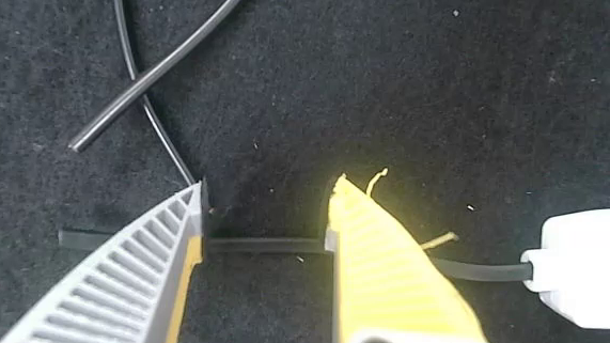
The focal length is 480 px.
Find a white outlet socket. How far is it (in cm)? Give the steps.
Position in the image: (573, 265)
Endpoints: (565, 215), (565, 317)
Span in the image = 317 - 215 = 102 px
Real span ≈ 2.9 cm
Distance from the camera = focal length · real span / span in the image = 480 · 2.9 / 102 = 13.6 cm
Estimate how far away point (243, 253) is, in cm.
14.4
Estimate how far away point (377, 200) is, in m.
0.145
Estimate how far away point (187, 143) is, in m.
0.141
